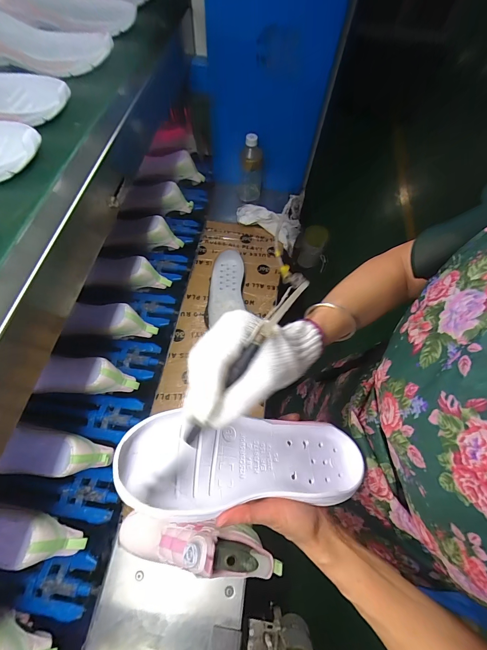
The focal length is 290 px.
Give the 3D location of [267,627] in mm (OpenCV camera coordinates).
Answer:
(41, 521, 506)

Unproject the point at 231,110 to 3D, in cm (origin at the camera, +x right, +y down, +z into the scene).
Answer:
(-3.2, -55.6, 76.1)

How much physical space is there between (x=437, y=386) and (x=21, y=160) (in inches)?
19.20

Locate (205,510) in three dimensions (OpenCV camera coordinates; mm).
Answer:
(-33, 160, 254)

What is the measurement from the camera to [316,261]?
977mm

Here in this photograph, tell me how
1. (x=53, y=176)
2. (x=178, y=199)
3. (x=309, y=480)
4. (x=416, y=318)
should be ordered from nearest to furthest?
1. (x=416, y=318)
2. (x=309, y=480)
3. (x=53, y=176)
4. (x=178, y=199)

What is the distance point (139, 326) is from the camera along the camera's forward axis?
0.668 meters

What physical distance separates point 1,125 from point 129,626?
2.435ft

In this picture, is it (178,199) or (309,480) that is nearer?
(309,480)

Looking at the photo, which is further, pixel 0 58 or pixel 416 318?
pixel 0 58

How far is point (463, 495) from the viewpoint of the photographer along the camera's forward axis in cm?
18.9

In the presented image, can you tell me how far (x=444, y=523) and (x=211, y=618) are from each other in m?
0.474

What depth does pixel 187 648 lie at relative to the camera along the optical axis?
460mm

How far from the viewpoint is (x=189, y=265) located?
2.676ft

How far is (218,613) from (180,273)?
0.718 m

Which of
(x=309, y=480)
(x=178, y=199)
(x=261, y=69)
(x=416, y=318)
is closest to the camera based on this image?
(x=416, y=318)

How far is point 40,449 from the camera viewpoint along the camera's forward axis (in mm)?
521

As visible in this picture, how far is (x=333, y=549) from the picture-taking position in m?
0.287

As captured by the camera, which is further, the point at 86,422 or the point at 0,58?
the point at 86,422

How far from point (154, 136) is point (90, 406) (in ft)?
2.359

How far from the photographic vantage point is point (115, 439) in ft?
2.044

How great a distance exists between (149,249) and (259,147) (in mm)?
382

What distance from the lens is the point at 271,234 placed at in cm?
82.3
